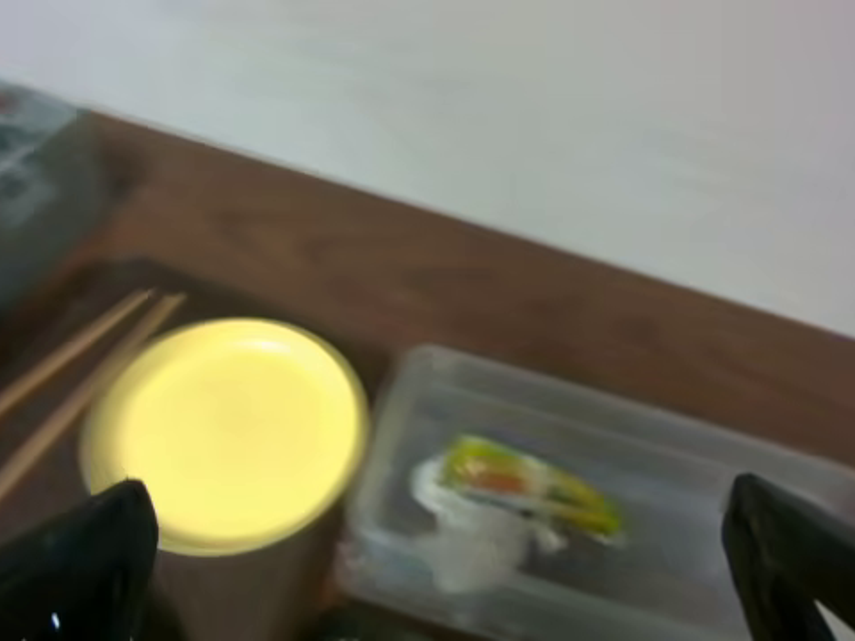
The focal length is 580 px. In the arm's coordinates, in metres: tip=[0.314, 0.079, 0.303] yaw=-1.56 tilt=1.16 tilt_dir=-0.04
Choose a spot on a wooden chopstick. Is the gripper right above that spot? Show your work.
Wooden chopstick: pixel (24, 460)
Spot straight below the gripper: below the image
Gap right in the image ≈ -0.242 m
Gap up in the image ≈ 0.149 m
Image right, in the arm's axes = (cos(yaw), sin(yaw)) = (cos(-1.56), sin(-1.56)) = (0.011, -1.000)
Image up, in the arm's axes = (-sin(yaw), cos(yaw)) = (1.000, 0.011)
Move = gap right * image right + gap up * image up = -0.242 * (0.011, -1.000) + 0.149 * (1.000, 0.011) = (0.146, 0.244) m
New position = tip + move = (0.314, 0.079) + (0.146, 0.244) = (0.460, 0.323) m
Distance to move = sqrt(0.146^2 + 0.244^2) = 0.284 m
Lined up (within 0.02 m)? 0.284 >= 0.02, so no
